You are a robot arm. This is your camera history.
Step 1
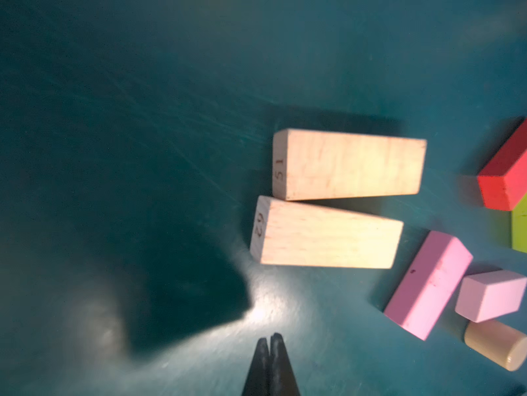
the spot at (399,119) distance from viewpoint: 0.12 meters.
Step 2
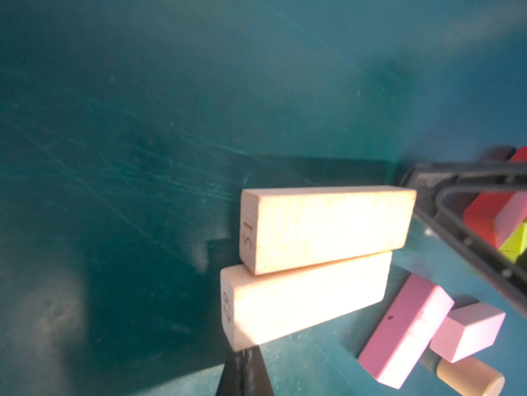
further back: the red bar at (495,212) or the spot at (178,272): The red bar at (495,212).
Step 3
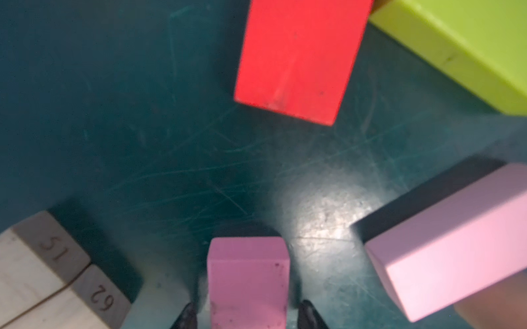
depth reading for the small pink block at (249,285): 0.08 meters.
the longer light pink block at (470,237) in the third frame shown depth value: 0.08 meters.
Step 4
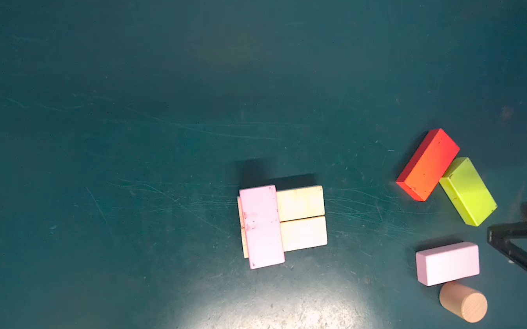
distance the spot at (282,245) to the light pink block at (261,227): 0.02 meters.
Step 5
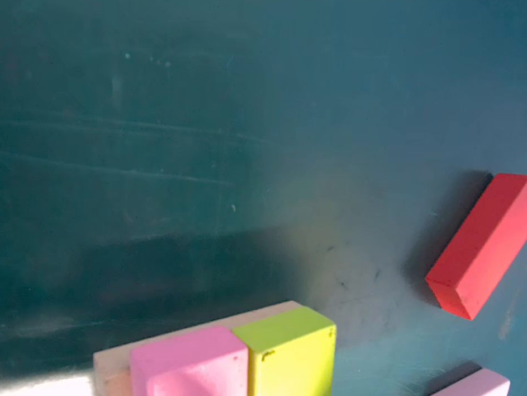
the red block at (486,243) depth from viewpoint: 0.19 meters.
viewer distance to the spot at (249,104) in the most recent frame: 0.12 meters.
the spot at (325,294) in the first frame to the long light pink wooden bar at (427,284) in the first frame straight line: 0.06 meters.
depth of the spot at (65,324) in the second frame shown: 0.06 meters.
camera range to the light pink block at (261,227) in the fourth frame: 0.21 meters.
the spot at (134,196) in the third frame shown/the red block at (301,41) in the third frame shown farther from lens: The spot at (134,196) in the third frame shown.
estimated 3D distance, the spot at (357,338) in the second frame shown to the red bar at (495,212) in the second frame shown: 0.11 meters.
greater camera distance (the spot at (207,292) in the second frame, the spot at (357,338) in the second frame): The spot at (357,338) in the second frame.
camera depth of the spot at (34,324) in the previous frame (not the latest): 0.22 meters.
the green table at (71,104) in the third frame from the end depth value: 0.07 meters.
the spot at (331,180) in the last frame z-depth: 0.15 meters.
